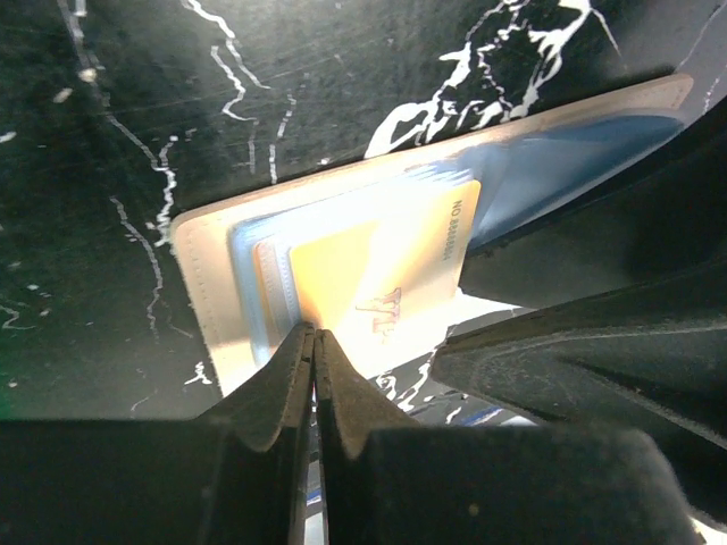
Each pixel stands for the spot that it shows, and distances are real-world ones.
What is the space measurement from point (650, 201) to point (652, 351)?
45 millimetres

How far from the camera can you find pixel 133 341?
0.424 ft

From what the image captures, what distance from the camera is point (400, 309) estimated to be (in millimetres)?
171

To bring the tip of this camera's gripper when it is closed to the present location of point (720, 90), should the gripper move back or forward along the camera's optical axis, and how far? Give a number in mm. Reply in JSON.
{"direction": "forward", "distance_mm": 29}

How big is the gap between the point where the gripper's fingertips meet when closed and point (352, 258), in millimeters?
28

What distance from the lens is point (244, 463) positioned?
4.0cm

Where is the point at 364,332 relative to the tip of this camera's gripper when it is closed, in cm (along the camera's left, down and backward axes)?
(-1.6, 0.1, -2.1)

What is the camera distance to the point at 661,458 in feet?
0.113

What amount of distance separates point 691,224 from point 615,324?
4.4 cm

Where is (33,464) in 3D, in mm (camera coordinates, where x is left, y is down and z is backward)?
(21, 12, -30)

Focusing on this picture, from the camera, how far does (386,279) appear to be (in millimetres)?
155

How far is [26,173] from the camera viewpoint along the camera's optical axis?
3.20 inches

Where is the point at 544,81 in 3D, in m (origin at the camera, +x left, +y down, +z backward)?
(-0.046, -0.049, -0.131)

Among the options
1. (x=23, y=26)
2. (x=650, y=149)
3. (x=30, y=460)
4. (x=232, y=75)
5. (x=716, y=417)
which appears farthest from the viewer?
(x=650, y=149)

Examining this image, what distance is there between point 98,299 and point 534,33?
119 mm

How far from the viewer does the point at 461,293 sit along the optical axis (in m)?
0.186

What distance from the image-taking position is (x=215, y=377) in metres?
0.163

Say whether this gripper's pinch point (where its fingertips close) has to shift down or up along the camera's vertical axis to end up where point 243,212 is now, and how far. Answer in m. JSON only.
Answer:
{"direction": "up", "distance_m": 0.033}

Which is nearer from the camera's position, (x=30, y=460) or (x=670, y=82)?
(x=30, y=460)

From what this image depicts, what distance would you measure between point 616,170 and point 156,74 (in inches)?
5.75

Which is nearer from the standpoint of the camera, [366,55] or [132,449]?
[132,449]

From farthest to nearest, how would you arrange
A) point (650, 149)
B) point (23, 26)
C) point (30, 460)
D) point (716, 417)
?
point (650, 149), point (716, 417), point (23, 26), point (30, 460)

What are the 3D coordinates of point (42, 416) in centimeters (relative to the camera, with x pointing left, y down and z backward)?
(9.4, 4.2, -13.4)

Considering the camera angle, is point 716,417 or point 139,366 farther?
point 139,366

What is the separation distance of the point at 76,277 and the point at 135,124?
0.041m

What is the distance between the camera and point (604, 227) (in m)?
0.149

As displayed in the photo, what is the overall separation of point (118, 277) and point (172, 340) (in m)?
0.033
